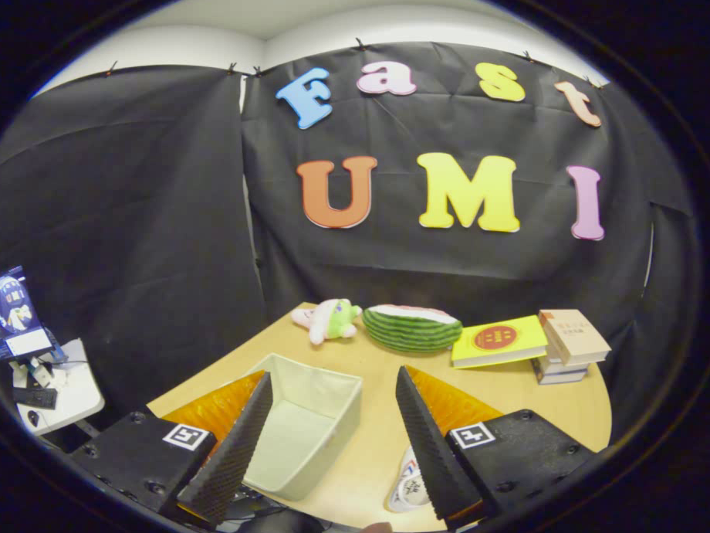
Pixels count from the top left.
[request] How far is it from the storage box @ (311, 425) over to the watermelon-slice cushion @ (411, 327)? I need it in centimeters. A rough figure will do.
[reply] 38 centimeters
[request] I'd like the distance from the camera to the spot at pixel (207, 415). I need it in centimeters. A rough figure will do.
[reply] 8 centimeters
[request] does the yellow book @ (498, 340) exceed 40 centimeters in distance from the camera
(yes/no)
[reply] Yes
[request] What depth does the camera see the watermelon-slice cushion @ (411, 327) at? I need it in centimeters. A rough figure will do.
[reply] 64 centimeters
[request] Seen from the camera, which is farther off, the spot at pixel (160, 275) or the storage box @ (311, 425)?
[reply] The spot at pixel (160, 275)
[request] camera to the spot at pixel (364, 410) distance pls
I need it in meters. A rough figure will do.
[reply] 0.46 meters
